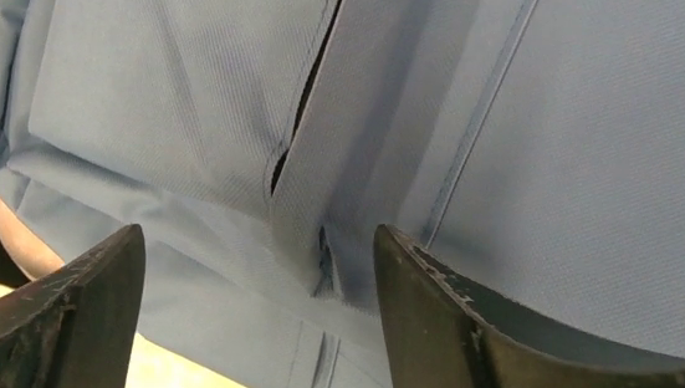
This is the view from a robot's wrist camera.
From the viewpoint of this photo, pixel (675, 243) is 17.4 cm away.
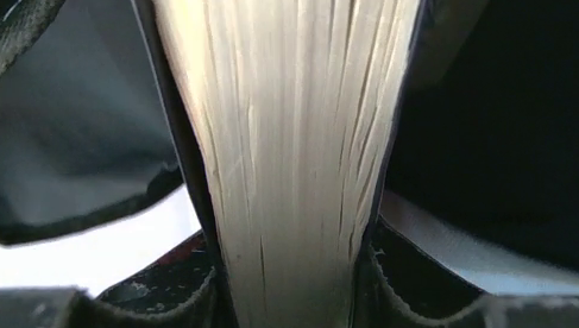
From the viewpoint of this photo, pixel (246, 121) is 7.0 cm away.
